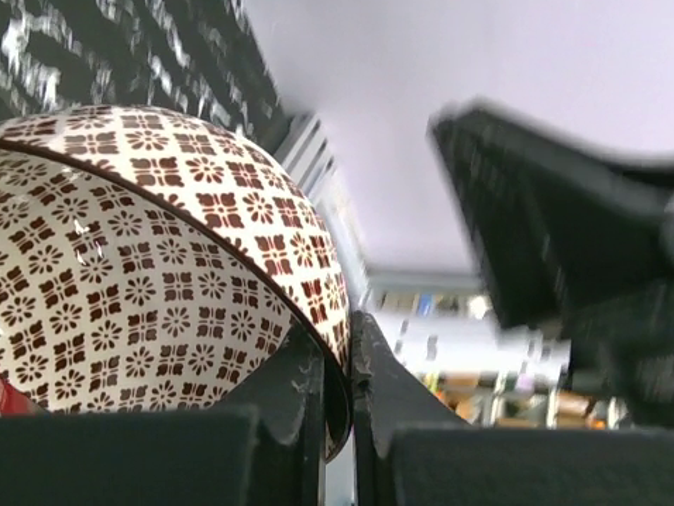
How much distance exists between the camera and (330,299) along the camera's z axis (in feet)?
0.385

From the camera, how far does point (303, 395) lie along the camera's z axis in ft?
0.277

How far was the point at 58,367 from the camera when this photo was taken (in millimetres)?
165

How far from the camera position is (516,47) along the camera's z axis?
1.844ft

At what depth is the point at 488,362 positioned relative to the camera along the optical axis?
18.87 inches

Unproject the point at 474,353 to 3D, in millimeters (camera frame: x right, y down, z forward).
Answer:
(121, 88, 481)

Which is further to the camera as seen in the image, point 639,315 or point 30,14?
point 30,14

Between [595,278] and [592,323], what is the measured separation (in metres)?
0.016

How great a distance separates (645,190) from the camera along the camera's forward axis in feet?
0.804

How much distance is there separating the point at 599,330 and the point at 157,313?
153 mm

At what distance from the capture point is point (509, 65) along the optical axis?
1.898 feet

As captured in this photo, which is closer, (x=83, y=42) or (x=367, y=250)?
(x=83, y=42)

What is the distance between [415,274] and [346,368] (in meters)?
0.764

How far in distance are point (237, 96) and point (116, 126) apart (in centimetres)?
47.4

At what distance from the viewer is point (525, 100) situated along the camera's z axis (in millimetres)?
602

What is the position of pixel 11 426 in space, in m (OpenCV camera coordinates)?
(-0.020, 0.011, 0.035)

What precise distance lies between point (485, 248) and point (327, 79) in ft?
1.684

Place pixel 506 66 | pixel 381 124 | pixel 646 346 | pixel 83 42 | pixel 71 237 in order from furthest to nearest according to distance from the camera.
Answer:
1. pixel 381 124
2. pixel 506 66
3. pixel 83 42
4. pixel 646 346
5. pixel 71 237

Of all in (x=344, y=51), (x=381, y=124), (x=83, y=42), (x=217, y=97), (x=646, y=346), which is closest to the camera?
(x=646, y=346)

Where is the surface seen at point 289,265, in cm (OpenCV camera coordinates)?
(-0.9, 0.2, 10.8)

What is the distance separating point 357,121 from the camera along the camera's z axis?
2.282 feet

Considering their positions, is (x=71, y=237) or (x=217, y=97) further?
(x=217, y=97)

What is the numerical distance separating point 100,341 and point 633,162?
0.234 m
